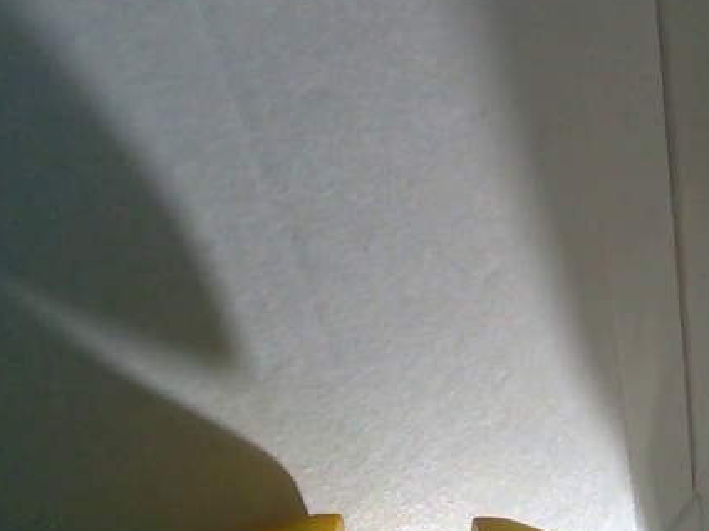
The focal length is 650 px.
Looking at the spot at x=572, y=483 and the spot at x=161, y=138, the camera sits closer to the spot at x=161, y=138.
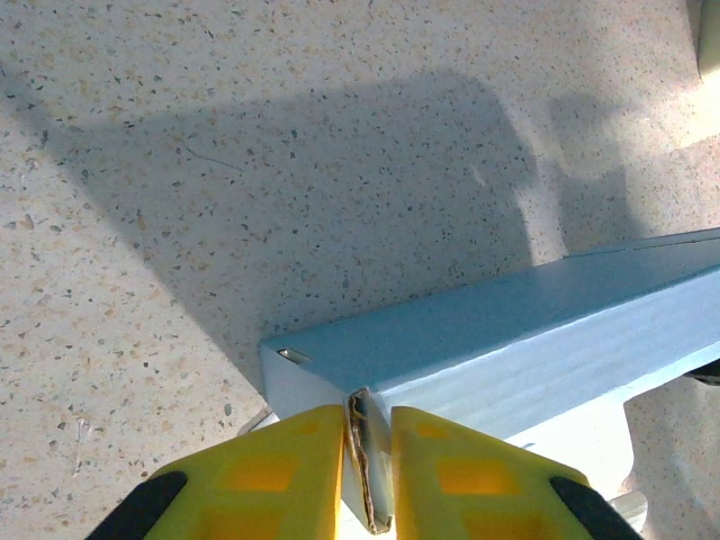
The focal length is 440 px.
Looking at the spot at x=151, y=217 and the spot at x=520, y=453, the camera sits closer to the spot at x=520, y=453.
